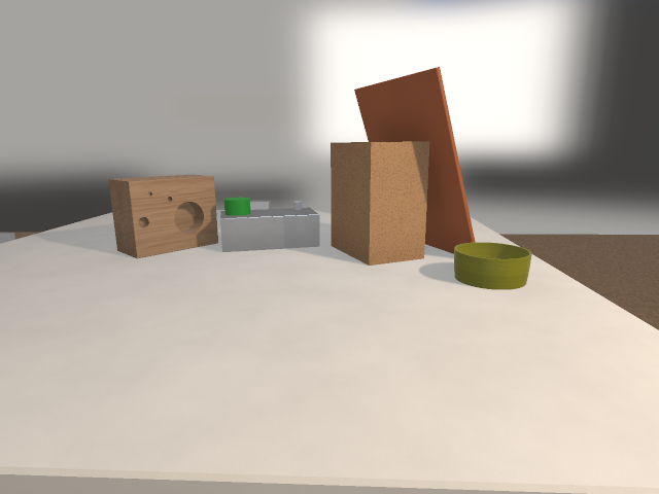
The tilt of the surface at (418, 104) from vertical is 19 degrees.
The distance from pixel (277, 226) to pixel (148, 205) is 15.4 cm.
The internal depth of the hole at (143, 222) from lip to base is 1.0 cm.
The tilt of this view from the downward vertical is 77 degrees.
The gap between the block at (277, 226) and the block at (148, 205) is 0.6 cm.
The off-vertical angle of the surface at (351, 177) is 0 degrees.
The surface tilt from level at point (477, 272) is 86 degrees.
